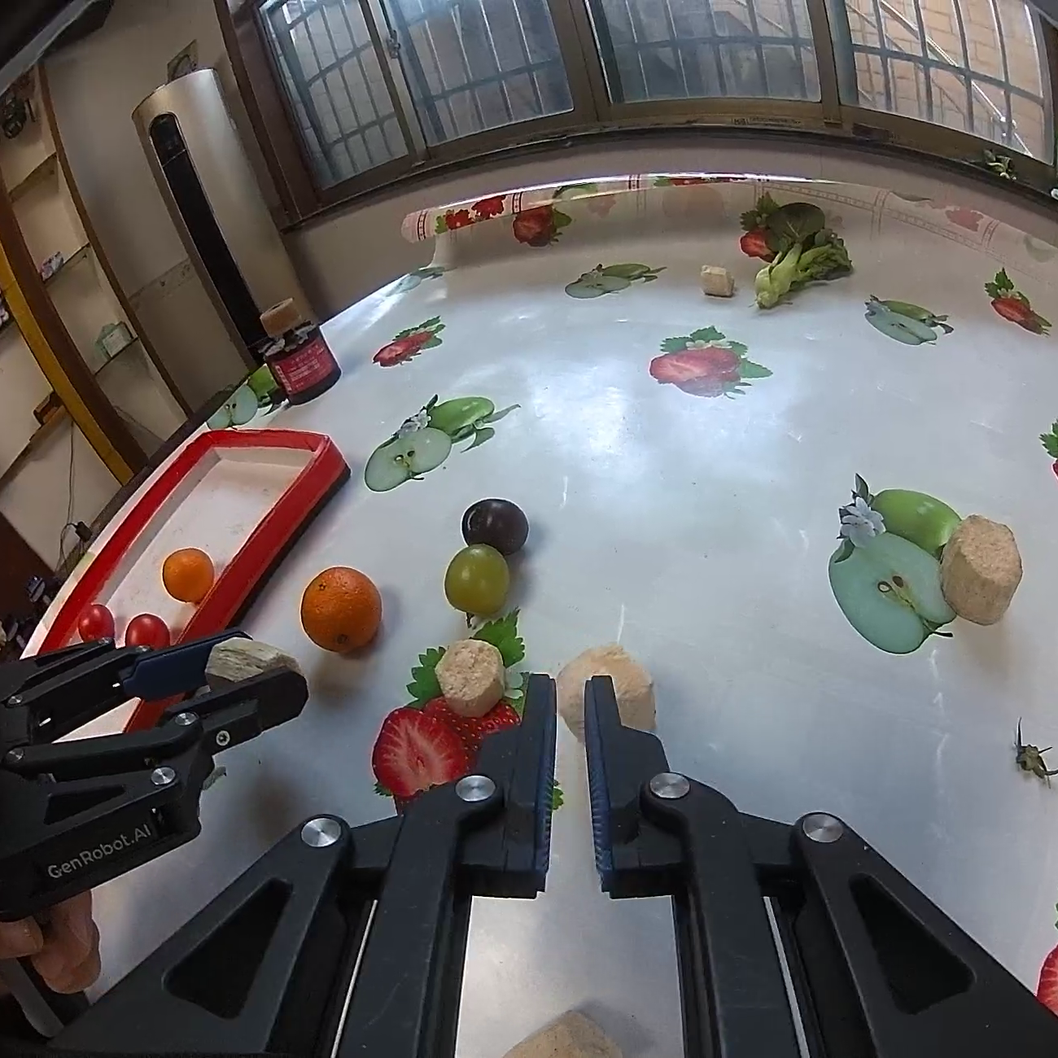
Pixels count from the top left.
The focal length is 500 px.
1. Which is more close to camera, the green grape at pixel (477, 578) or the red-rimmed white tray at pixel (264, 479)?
the green grape
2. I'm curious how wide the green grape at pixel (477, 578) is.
Roughly 1 inch.
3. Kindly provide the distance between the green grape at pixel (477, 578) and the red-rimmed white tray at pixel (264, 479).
They're about 9 inches apart.
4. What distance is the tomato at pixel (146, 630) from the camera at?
Estimated at 8 inches.
